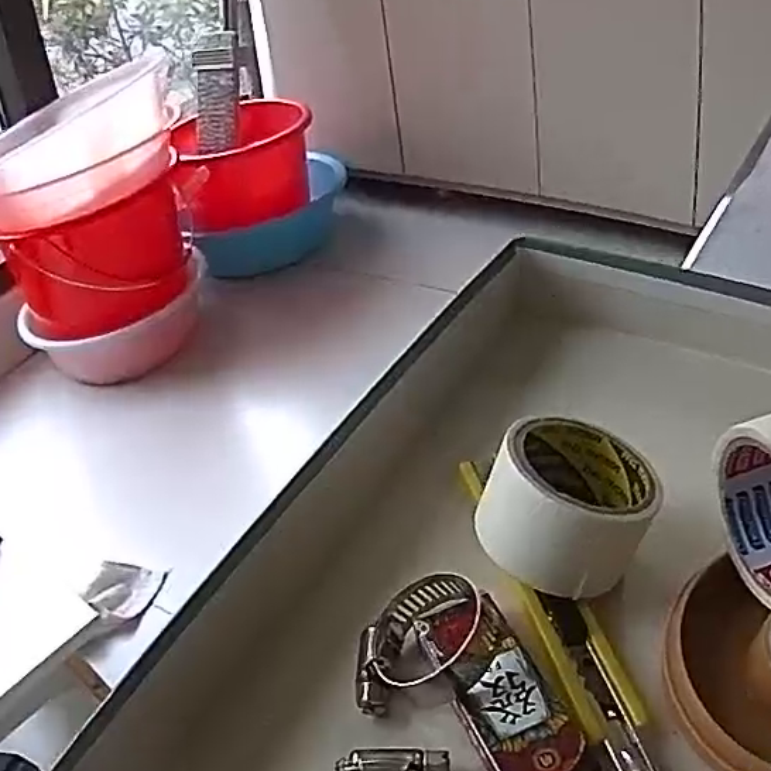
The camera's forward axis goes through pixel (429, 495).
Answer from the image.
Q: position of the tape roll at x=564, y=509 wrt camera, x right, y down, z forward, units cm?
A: (3.9, -0.1, 22.3)
